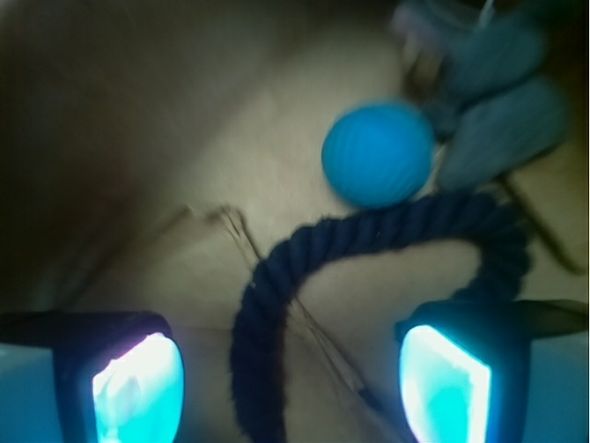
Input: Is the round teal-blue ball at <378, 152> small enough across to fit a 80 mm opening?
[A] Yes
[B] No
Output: A
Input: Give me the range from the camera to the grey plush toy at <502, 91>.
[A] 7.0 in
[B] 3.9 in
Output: B
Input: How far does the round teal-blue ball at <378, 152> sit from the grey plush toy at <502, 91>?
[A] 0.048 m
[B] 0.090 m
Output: A
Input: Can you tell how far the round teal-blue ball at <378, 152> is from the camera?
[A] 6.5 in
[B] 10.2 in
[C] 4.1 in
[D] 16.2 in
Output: C
